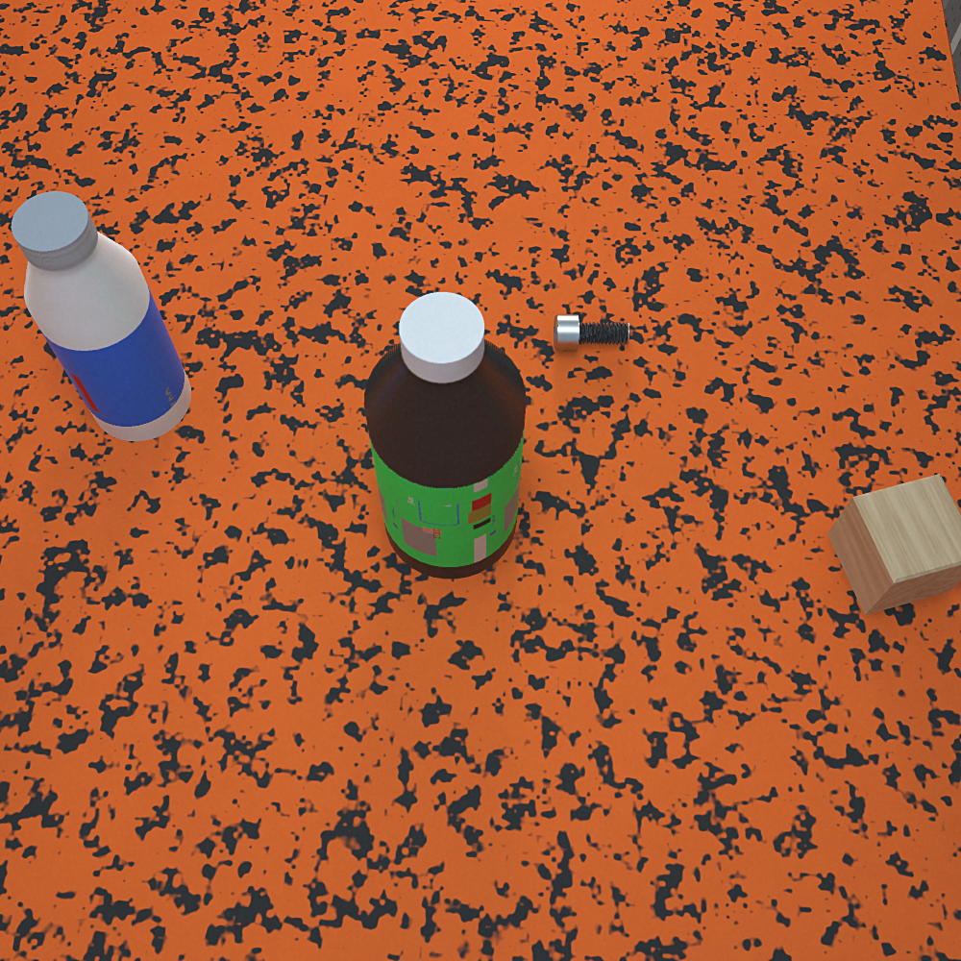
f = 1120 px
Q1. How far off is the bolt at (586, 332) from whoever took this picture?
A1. It's about 0.569m away.

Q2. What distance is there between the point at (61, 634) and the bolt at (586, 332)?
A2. About 0.290m apart.

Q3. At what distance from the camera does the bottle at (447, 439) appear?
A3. Approximately 0.416m.

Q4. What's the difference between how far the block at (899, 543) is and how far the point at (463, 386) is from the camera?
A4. Just about 0.080m.

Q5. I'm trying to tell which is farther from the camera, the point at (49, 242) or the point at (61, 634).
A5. The point at (61, 634) is deeper.

